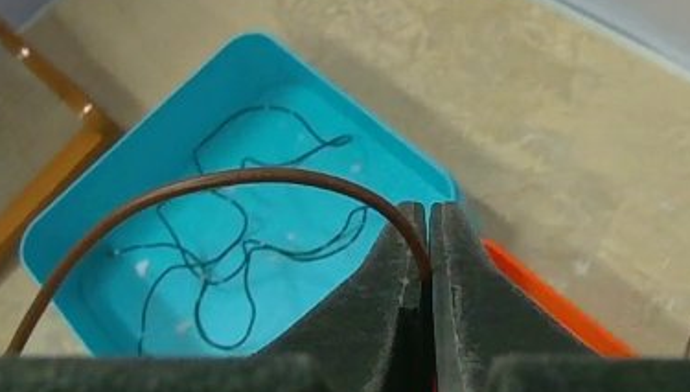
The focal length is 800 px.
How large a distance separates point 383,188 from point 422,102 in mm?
61

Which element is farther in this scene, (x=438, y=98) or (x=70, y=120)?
(x=70, y=120)

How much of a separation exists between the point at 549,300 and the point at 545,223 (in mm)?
84

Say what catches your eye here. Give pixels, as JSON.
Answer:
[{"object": "cable", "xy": [199, 183]}]

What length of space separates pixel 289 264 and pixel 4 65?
0.977ft

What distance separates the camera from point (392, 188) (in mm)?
455

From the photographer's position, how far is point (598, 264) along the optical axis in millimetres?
399

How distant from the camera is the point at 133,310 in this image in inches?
18.84

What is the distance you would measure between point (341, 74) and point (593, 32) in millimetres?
158

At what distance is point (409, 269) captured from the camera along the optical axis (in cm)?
10.8

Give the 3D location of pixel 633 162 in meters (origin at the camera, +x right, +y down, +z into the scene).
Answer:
(0.156, -0.018, 0.416)

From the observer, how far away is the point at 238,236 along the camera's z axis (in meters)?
0.48

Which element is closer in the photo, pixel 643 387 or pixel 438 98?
pixel 643 387

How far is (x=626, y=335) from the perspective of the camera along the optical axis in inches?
14.96

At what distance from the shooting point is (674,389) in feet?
0.11

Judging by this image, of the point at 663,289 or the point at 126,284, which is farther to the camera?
the point at 126,284

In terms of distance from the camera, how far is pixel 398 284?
0.332 feet

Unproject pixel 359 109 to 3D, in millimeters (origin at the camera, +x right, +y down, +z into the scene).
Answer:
(9, -46, 422)
